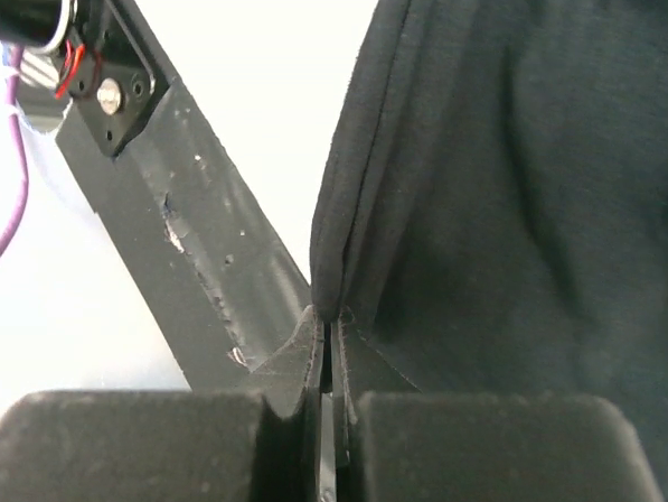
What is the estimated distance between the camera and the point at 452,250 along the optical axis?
0.569 feet

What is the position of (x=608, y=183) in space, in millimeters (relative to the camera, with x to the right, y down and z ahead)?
(94, -23, 150)

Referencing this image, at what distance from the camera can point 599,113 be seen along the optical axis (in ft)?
0.484

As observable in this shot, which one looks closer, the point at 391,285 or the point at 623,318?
the point at 623,318

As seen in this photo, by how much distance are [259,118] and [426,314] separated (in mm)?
121

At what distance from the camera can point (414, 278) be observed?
0.182 m

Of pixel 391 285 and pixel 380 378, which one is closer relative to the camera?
pixel 380 378

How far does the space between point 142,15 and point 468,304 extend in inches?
9.14

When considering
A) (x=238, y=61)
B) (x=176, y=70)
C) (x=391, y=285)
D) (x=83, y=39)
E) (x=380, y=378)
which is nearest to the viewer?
(x=380, y=378)

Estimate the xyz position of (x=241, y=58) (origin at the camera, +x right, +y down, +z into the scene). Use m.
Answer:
(-0.045, -0.093, 0.214)

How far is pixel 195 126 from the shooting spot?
0.240 metres

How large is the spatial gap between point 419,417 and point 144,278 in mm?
282

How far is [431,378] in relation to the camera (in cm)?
18.7

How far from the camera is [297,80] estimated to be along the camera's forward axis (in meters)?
0.199

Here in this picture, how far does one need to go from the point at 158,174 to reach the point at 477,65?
0.189m

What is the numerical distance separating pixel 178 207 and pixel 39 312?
0.697ft

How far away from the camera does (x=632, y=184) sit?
148 millimetres

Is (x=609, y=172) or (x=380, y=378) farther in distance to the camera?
(x=609, y=172)

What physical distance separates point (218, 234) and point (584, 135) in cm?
17.9

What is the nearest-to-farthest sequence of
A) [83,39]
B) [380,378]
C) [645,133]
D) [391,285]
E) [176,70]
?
[380,378] < [645,133] < [391,285] < [176,70] < [83,39]

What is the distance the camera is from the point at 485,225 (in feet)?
0.551

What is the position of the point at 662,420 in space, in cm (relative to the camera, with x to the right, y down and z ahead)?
(11.6, 6.0, 15.2)

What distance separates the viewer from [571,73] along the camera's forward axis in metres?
0.148
